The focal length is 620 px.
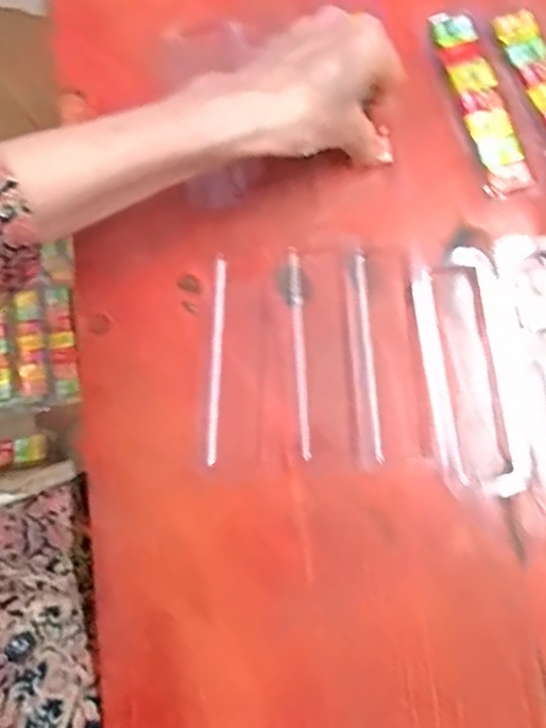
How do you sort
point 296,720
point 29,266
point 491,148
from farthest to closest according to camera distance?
1. point 491,148
2. point 296,720
3. point 29,266

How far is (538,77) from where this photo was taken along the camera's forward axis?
371 millimetres

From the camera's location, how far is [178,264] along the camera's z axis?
0.370m

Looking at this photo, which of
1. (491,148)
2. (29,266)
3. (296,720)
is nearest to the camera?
(29,266)

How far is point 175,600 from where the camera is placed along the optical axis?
33.9 cm

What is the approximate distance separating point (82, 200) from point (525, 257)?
249 millimetres

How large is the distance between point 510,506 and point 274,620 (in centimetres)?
14.3

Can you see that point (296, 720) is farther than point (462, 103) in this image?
No

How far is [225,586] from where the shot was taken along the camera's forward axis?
13.38 inches

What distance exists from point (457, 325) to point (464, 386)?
0.036m

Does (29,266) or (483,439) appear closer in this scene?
(29,266)

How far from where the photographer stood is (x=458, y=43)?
1.239 ft

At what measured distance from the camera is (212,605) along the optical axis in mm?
339

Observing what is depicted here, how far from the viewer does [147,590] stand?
13.44 inches

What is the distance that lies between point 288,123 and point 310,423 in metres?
0.161

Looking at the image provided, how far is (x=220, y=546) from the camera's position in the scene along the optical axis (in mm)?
342

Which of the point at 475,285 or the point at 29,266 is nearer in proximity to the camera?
the point at 29,266

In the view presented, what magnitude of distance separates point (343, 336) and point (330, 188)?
91 mm

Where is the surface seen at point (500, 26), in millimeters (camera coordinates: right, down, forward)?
(146, -217, 376)

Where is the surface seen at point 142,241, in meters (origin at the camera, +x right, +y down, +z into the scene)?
(-0.079, -0.075, 0.377)

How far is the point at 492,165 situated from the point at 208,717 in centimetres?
34.6

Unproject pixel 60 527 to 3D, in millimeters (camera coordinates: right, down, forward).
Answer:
(-146, 112, 443)

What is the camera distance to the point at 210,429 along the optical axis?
1.153 ft
